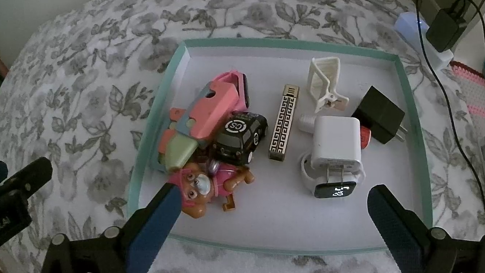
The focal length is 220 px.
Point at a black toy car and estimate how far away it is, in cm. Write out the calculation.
Pixel: (241, 137)
Edge pixels: (221, 128), (256, 147)
Size in the image = √((256 − 221)² + (147 − 128)²) = 40 px
Actual size ≈ 3.5 cm
Depth = focal length × actual size / size in the image = 220 × 3.5 / 40 = 19.2 cm
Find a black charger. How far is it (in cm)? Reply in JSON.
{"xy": [379, 114], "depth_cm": 21.6}
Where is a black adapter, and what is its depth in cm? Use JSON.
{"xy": [445, 28], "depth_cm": 23.9}
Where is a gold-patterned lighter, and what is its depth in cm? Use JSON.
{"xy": [284, 127], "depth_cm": 21.7}
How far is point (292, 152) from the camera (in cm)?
22.6
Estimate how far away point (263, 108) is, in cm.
25.1
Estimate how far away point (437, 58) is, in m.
0.274
